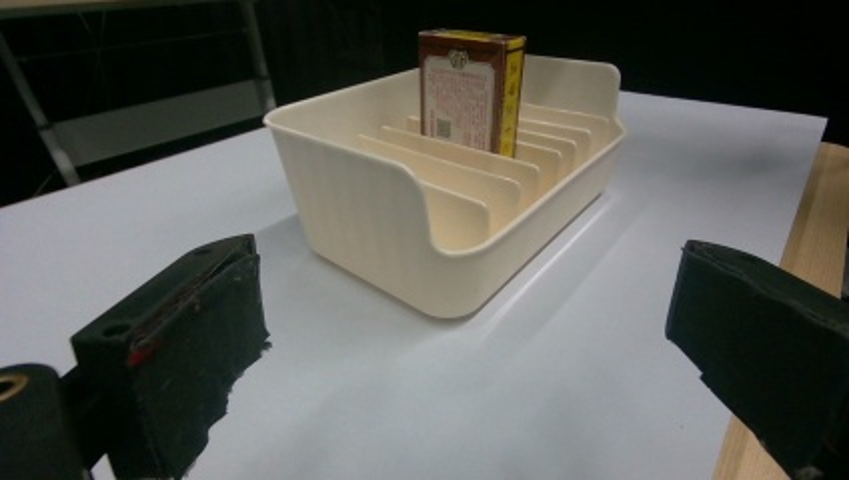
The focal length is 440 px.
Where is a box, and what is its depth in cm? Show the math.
Location: (471, 91)
Endpoints: (420, 88), (518, 96)
Size in pixels = sqrt((518 - 420)^2 + (96 - 88)^2) = 98 px
Physical size ≈ 6.5 cm
Depth = focal length * physical size / size in pixels = 440 * 6.5 / 98 = 29.2 cm
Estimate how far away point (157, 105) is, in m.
1.548
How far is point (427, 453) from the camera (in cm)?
17.4
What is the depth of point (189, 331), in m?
0.066
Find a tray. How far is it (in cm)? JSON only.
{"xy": [401, 223], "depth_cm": 20.3}
